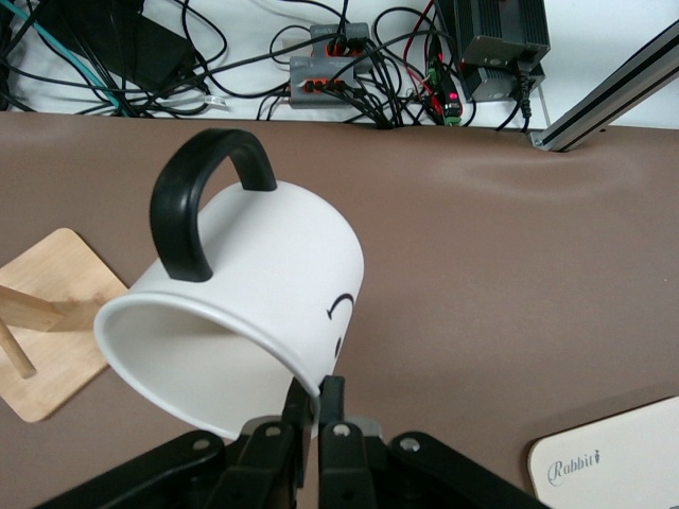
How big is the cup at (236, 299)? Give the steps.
Physical size: about 11.5 cm
Edges: (183, 419), (288, 183)
Apparent size = sqrt((288 - 183)^2 + (419 - 183)^2) = 258 px
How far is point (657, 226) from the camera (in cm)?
68.6
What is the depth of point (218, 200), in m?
0.18
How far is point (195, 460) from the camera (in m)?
0.10
